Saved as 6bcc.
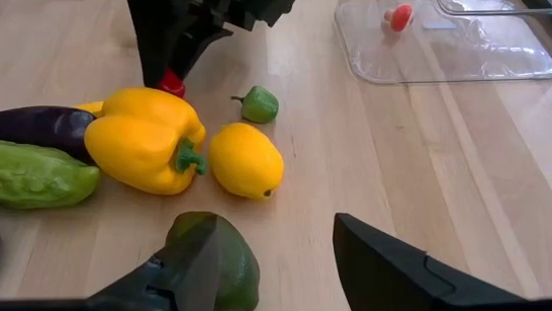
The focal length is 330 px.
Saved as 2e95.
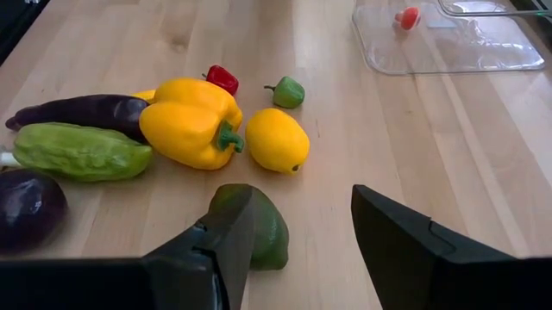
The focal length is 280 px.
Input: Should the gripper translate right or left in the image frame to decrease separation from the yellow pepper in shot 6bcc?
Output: Left
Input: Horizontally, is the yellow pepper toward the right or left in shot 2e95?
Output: Left
